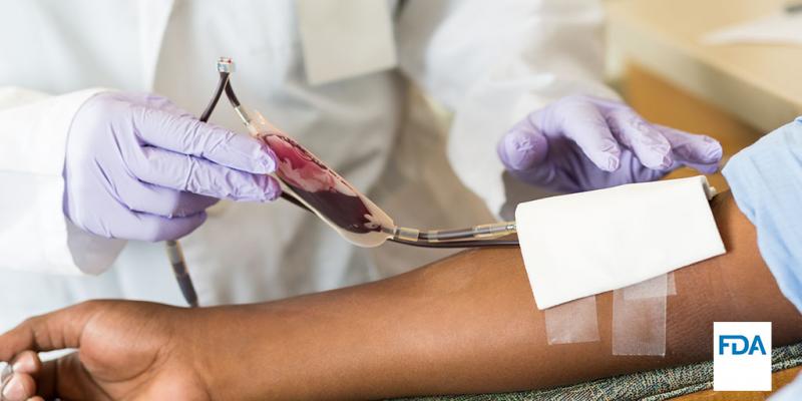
| distance from camera to the white gauze pad at (x=614, y=238) (inches) | 29.0 |
| additional distance the point at (x=670, y=30) beyond the purple latex glove at (x=599, y=146) (inches) | 14.3 |
| distance between the white gauze pad at (x=614, y=238) and the blood collection bag at (x=324, y=188) (inches) | 7.0 |
